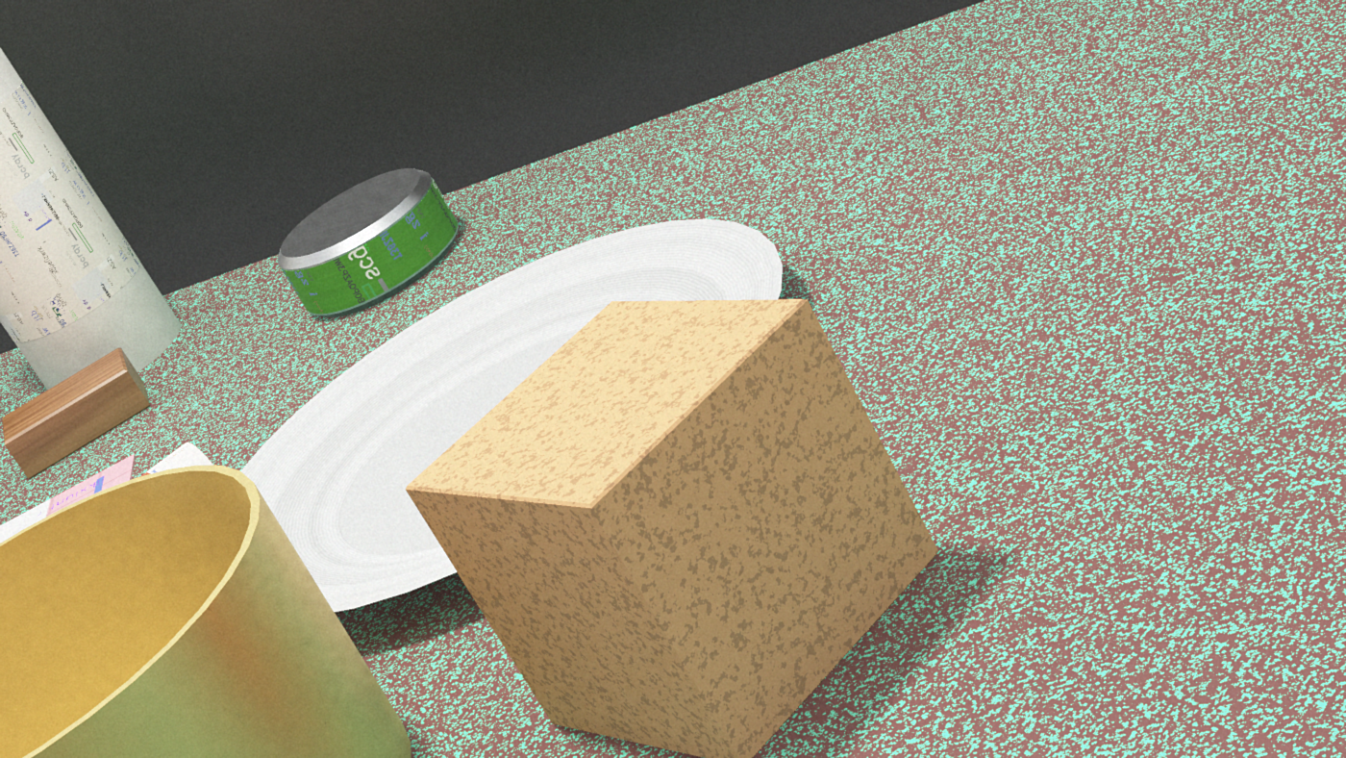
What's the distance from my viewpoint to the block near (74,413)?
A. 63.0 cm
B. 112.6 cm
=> B. 112.6 cm
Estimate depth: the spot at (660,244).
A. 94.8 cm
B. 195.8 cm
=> A. 94.8 cm
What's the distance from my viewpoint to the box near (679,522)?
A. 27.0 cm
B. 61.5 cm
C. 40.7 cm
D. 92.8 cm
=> B. 61.5 cm
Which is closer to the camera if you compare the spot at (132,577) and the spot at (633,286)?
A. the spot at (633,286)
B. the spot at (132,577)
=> B. the spot at (132,577)
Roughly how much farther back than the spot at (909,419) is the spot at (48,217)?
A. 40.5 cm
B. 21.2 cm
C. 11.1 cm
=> A. 40.5 cm
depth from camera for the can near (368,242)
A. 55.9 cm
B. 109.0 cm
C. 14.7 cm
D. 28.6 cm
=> B. 109.0 cm
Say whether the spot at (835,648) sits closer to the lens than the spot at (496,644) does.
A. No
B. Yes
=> B. Yes
